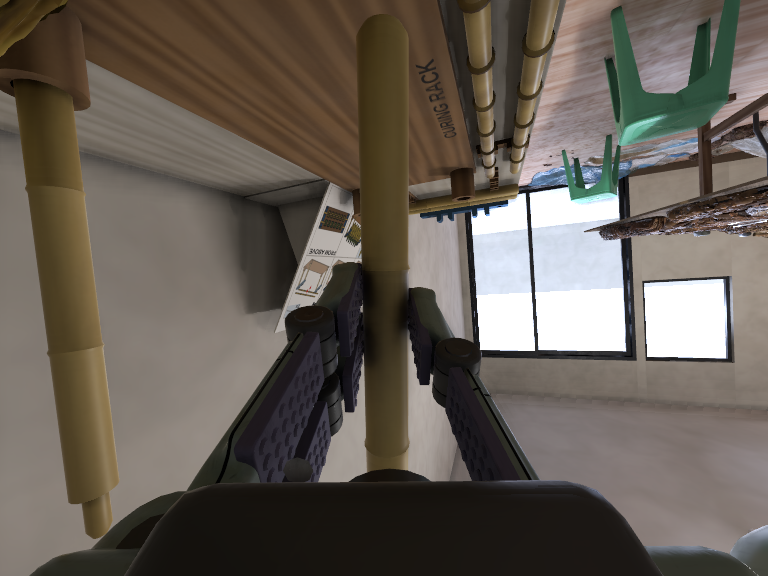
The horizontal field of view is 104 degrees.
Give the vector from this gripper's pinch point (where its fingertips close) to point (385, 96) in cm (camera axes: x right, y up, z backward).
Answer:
(0.0, 9.1, 1.3)

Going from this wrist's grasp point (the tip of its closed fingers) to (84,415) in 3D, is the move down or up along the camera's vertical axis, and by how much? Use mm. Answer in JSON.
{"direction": "down", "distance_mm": 56}

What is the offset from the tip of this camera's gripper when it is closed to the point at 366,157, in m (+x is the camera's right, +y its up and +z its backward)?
(-0.008, 0.070, 0.007)

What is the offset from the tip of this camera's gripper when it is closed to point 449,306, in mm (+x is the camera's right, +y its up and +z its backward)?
(625, -161, -2719)

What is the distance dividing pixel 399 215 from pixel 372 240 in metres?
0.02

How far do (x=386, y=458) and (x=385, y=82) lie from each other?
16.5 cm

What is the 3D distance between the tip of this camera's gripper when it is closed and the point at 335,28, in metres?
0.20

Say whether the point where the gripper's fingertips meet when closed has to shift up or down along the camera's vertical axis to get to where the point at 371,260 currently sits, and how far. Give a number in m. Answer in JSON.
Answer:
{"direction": "up", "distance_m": 0.027}

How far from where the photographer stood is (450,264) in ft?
10.10

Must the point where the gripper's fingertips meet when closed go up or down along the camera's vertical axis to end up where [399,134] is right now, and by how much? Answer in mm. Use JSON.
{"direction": "up", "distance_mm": 79}

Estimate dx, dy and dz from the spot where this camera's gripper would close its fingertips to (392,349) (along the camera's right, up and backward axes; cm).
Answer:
(0.3, -1.3, -0.4)

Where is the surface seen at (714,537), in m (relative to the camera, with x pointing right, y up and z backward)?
(1.879, -1.419, -1.697)

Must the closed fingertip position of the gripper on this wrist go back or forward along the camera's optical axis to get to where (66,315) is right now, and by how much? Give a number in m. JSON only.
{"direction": "forward", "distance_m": 0.031}

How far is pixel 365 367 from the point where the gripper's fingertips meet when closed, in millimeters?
27

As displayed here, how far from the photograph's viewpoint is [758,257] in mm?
2893

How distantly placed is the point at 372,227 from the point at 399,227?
12 millimetres

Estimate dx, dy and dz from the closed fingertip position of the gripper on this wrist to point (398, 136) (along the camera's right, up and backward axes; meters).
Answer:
(0.005, 0.078, 0.009)

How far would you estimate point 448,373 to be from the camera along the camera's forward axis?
0.09 meters

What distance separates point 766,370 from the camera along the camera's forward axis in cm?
292.8

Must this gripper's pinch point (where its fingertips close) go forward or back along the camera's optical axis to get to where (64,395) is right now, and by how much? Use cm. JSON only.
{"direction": "forward", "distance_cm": 3.2}
